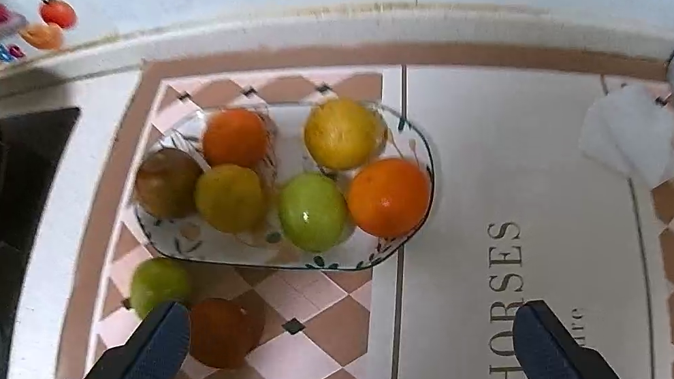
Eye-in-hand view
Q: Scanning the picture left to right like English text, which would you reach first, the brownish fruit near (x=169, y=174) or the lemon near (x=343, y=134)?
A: the brownish fruit
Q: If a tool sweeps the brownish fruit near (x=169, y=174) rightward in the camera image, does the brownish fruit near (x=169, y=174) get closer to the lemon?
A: yes
